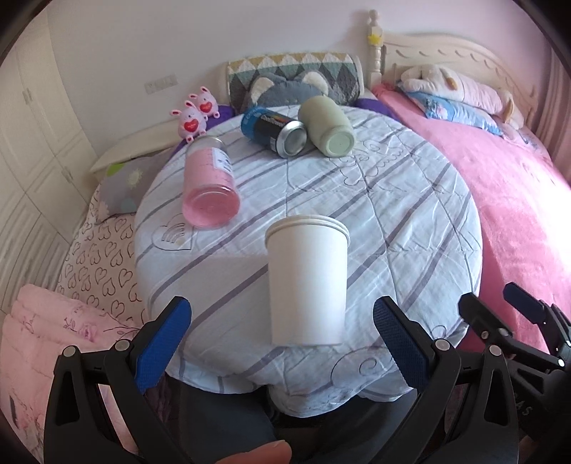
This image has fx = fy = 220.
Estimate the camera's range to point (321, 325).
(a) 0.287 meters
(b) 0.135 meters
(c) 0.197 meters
(b) 0.135 meters

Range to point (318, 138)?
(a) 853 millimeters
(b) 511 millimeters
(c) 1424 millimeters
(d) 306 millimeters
(d) 306 millimeters

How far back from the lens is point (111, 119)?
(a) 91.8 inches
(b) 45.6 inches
(b) 45.6 inches

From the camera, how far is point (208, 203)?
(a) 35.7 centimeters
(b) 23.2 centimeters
(b) 23.2 centimeters

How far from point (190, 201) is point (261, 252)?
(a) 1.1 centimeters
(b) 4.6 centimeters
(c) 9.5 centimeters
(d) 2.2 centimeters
(c) 9.5 centimeters

